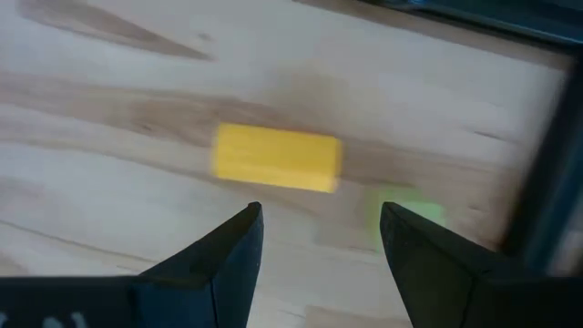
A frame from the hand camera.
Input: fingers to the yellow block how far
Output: 4.5 centimeters
